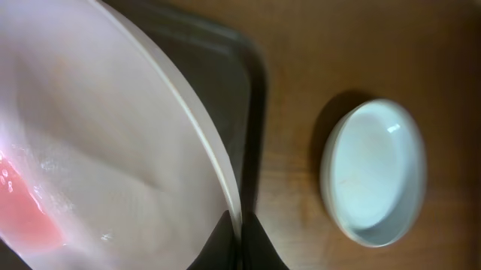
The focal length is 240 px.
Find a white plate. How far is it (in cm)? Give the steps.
Position in the image: (373, 167)
Endpoints: (373, 100), (373, 246)
Size in pixels = 246 − 100 = 146 px
Real size ≈ 18.5 cm
Depth = focal length × real size ÷ size in pixels = 240 × 18.5 ÷ 146 = 30.4 cm
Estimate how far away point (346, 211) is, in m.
0.312
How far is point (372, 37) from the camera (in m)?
0.347
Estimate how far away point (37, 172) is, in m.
0.128
